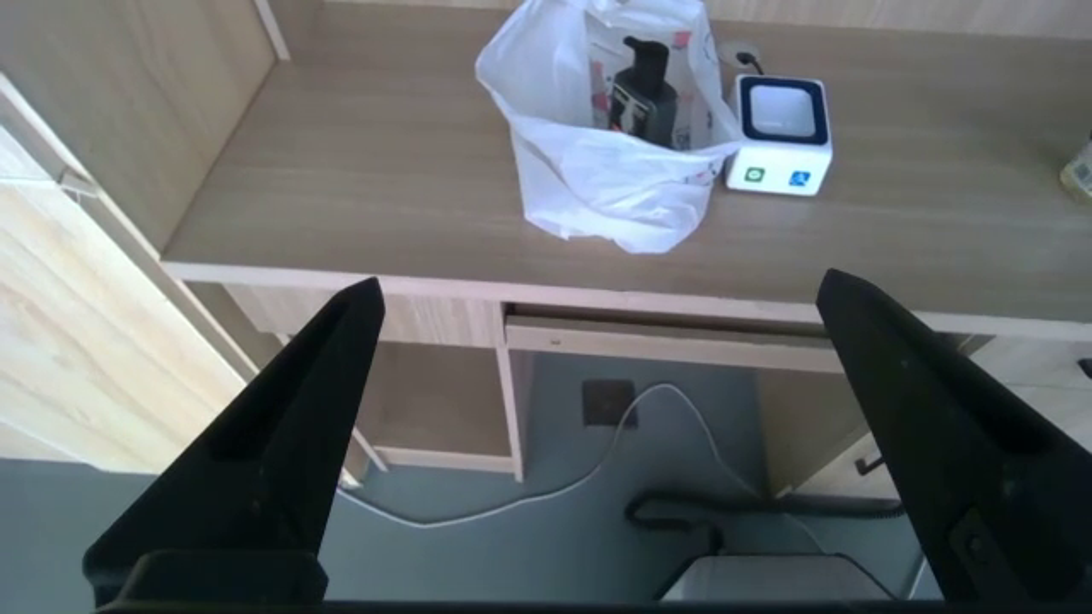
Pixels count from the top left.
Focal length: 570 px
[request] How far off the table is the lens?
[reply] The camera is at 40.6 cm.
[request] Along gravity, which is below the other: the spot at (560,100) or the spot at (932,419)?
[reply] The spot at (560,100) is lower.
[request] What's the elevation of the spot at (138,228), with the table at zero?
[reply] Its height is 3.7 cm.
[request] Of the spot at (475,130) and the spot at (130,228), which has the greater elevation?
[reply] It's the spot at (130,228).
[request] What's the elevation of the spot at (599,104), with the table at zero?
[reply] Its height is 1.7 cm.
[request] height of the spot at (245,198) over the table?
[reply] It's 0.0 cm up.
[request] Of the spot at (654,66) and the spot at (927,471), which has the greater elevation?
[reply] It's the spot at (927,471).
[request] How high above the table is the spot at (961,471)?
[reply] It's 32.4 cm up.
